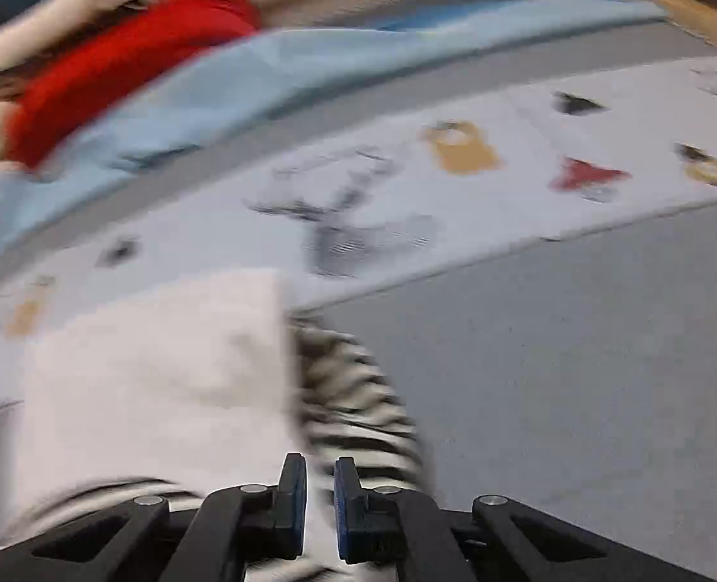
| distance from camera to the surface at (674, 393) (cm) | 24.3 |
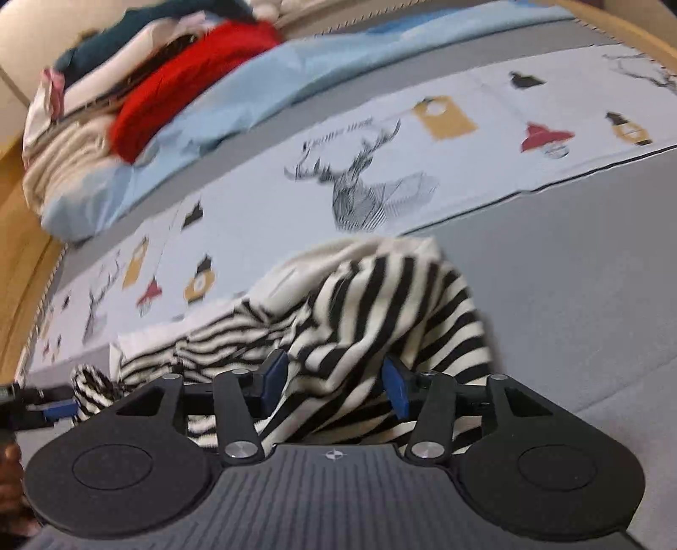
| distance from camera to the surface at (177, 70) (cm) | 61.1 |
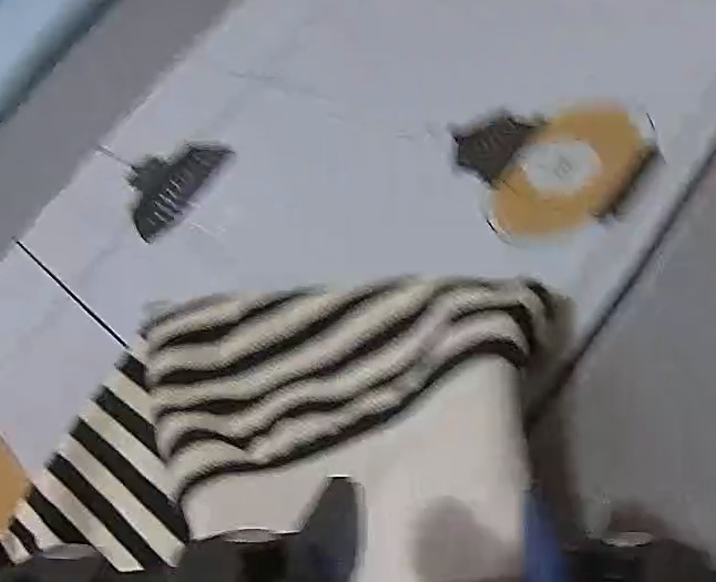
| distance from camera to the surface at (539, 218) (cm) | 26.3 |
